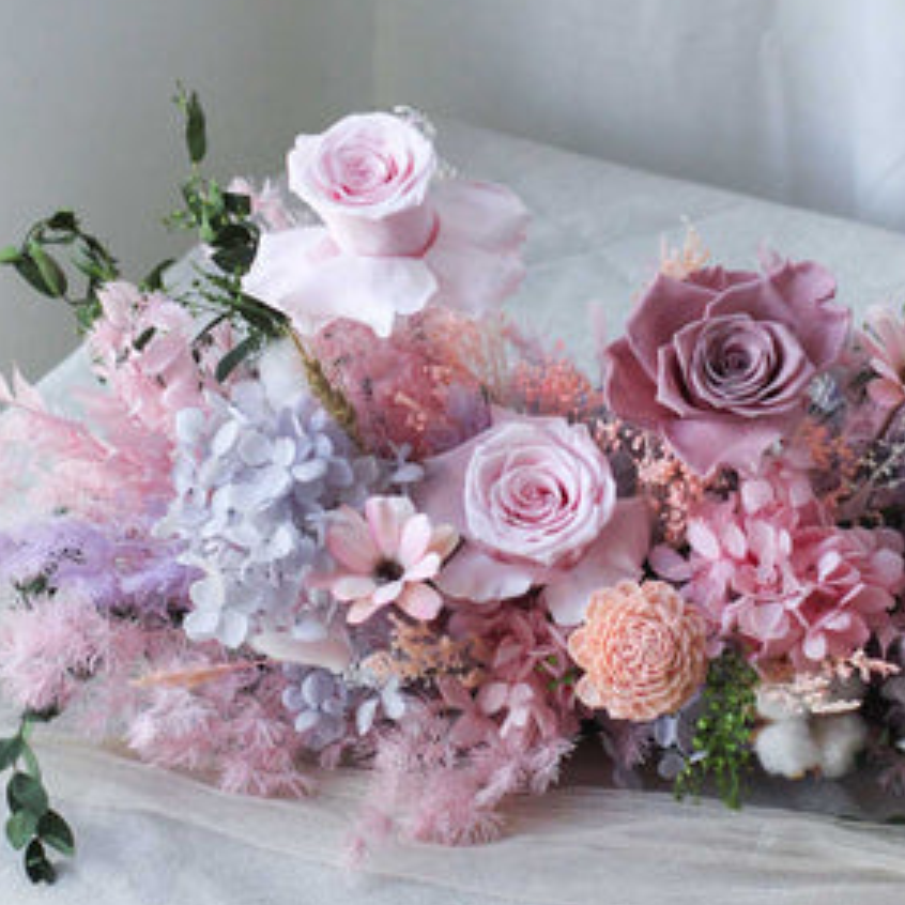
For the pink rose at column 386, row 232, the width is 7.6 cm.
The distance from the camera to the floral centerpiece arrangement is 109.2 cm.
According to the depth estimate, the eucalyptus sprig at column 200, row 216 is 115.7 cm from the camera.
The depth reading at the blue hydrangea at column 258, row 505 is 109.1 cm.
